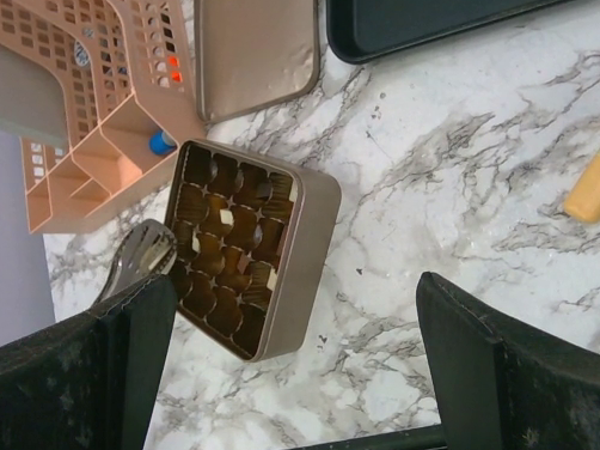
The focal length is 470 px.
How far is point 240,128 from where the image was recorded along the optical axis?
1.752 ft

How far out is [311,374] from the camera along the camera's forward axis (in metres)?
0.458

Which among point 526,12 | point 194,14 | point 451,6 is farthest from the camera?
point 194,14

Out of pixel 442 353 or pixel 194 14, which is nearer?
pixel 442 353

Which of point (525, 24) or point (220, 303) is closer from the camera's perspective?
point (525, 24)

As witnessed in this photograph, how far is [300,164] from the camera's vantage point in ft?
1.552

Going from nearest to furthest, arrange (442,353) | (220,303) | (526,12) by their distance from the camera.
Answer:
(442,353) < (526,12) < (220,303)

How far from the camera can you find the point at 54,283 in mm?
859

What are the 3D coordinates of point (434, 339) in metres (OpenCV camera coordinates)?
(0.037, 0.031, 0.128)

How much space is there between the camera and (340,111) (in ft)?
1.453

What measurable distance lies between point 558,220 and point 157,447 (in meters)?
0.573

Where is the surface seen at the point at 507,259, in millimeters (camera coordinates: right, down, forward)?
(152, 25, 339)

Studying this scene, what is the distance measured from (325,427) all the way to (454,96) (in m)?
0.321

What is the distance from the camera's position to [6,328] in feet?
2.733

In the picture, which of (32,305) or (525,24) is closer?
(525,24)

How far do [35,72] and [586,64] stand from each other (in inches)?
24.99

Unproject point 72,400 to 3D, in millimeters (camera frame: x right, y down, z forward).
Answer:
(-42, 33, 88)

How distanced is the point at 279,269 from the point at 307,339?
0.095 meters

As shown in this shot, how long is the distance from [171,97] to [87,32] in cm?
15.8

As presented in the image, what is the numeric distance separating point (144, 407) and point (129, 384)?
1.3 centimetres

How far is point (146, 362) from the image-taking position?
124 millimetres

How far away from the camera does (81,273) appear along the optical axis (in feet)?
2.582

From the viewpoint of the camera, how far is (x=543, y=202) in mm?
323
